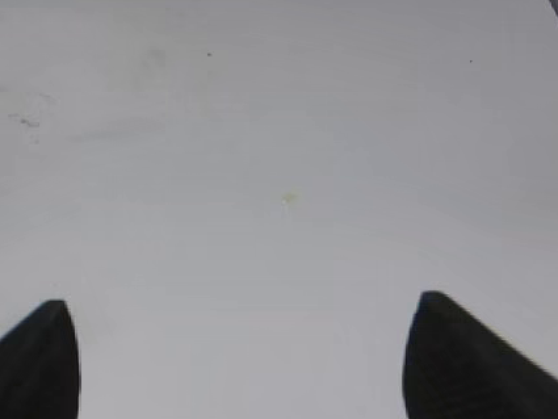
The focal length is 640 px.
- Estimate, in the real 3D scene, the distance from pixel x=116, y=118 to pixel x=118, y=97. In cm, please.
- 2.1 centimetres
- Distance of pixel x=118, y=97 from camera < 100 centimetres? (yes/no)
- yes
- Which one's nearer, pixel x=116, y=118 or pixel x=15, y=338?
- pixel x=15, y=338
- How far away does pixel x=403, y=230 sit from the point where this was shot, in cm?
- 39.1 centimetres
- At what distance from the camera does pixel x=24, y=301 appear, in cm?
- 34.4 centimetres
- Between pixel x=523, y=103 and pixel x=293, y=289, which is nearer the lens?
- pixel x=293, y=289
